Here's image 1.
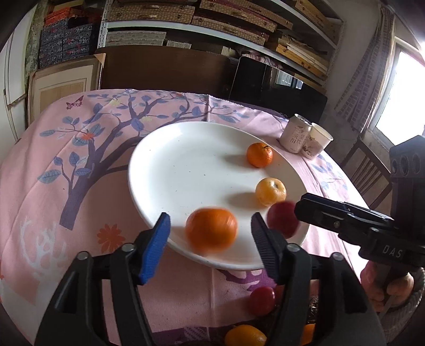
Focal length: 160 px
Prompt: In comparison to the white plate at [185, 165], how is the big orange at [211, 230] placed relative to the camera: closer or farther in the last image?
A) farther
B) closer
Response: B) closer

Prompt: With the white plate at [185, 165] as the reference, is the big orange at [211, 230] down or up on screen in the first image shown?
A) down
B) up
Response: A) down

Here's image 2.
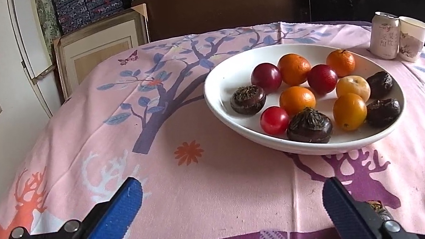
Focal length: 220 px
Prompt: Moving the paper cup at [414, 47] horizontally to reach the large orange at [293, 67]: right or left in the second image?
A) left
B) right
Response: A) left

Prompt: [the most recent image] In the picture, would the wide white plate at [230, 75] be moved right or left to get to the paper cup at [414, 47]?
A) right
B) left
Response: A) right

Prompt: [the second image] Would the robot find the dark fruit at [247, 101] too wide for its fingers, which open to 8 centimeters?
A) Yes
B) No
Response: B) No

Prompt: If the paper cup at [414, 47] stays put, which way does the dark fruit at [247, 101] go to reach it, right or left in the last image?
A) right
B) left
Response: A) right

